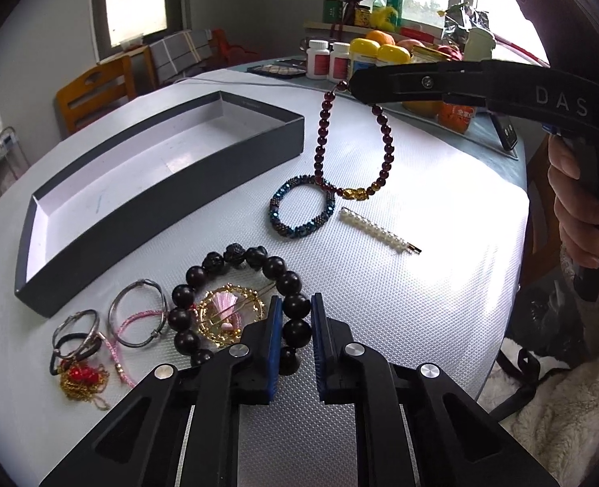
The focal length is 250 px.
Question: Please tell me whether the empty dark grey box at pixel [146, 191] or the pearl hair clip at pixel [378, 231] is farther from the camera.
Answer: the pearl hair clip

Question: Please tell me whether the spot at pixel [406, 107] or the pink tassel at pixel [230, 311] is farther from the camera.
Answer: the spot at pixel [406, 107]

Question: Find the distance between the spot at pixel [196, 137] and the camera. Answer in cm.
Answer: roughly 26.3 cm

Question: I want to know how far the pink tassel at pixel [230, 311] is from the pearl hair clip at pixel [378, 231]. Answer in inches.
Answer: roughly 4.5 in

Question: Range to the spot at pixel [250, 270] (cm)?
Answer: roughly 15.3 cm

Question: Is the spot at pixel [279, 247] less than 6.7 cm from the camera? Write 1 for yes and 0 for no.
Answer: 0

